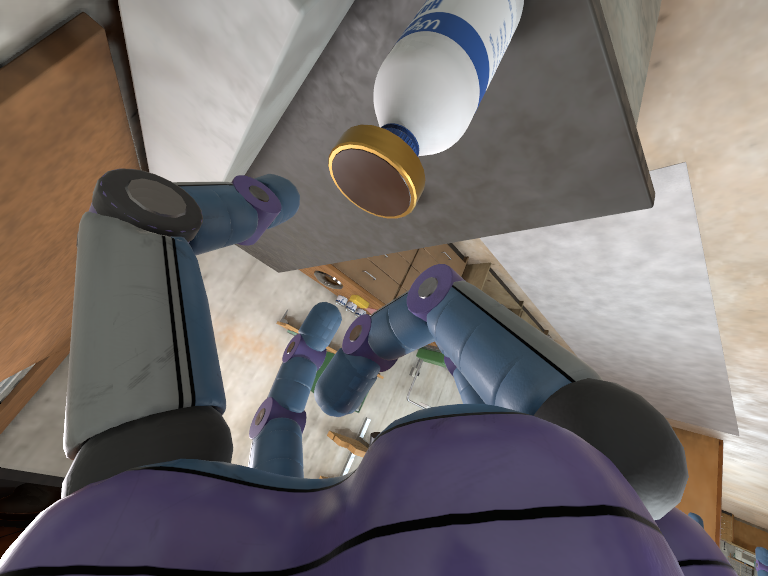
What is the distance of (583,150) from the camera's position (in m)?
0.385

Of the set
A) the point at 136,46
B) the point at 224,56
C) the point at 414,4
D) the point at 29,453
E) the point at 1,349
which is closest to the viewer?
the point at 224,56

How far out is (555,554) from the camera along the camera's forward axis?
2.2 cm

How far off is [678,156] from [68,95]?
1.861 meters

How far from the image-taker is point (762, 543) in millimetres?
7996

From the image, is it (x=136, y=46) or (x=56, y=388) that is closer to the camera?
(x=136, y=46)

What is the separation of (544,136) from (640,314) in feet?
8.511

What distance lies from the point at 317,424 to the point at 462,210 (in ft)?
6.694

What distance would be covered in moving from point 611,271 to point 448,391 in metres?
1.822

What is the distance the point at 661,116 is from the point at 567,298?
1.624 m

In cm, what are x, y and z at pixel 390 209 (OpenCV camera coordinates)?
(0.5, -6.5, 23.6)

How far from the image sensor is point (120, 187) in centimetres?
6.7

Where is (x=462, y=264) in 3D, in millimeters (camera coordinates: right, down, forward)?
(686, -206, 2487)

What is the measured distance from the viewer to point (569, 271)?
2.147m

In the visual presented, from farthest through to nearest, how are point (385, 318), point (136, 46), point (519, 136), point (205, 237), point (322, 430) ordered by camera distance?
point (322, 430) → point (519, 136) → point (136, 46) → point (385, 318) → point (205, 237)

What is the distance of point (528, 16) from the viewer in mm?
294

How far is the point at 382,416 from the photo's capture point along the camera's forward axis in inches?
97.63

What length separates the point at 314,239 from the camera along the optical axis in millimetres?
1081

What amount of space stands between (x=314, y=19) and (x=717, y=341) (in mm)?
3218

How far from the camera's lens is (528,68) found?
1.091 ft

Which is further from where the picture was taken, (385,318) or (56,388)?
(56,388)

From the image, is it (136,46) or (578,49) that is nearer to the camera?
(136,46)

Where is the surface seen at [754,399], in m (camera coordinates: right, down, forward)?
(3.361, 1.012, 2.580)
